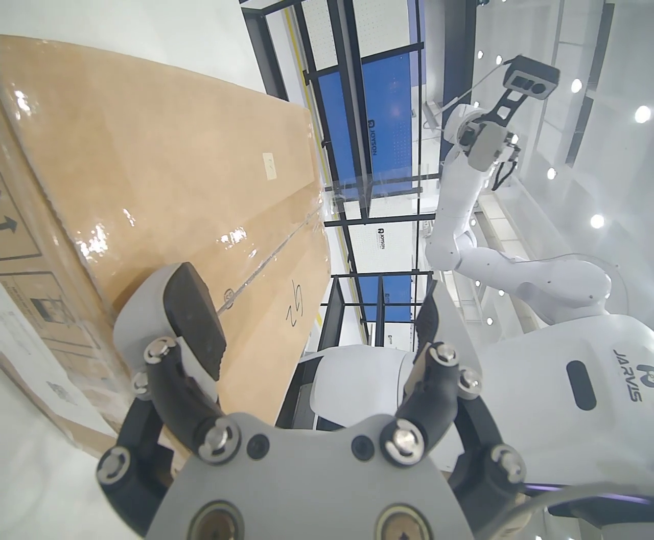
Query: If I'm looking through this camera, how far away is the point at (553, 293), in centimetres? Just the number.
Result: 45.9
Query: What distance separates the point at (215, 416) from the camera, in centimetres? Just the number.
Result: 6.7
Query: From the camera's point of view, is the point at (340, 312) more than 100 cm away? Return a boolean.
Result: true
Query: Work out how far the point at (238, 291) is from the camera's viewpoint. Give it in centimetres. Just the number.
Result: 16.2
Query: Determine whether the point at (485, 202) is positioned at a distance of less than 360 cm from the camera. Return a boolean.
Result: false
